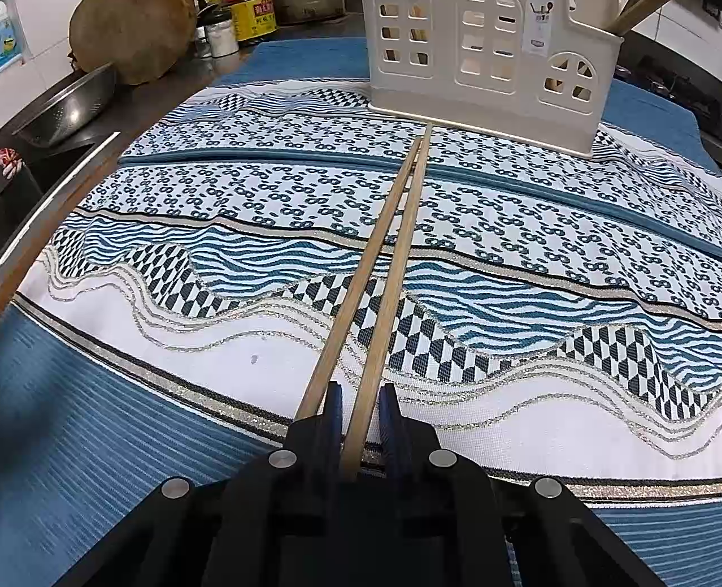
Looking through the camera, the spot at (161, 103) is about 43.4 centimetres away.
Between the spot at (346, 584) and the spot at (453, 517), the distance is 6.4 centimetres.
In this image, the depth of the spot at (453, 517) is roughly 5.9 centimetres.
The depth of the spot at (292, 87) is 32.2 centimetres.
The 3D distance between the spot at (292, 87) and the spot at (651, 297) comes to 36.7 centimetres.
